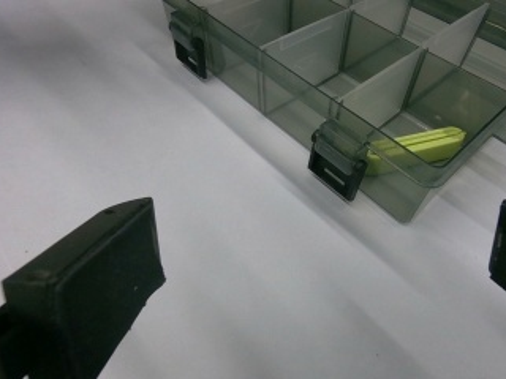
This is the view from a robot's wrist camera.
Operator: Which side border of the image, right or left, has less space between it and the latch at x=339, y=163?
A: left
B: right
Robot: B
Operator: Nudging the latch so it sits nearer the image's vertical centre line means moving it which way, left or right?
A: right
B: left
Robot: B
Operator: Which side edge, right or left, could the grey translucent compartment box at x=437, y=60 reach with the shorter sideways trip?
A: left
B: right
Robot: B
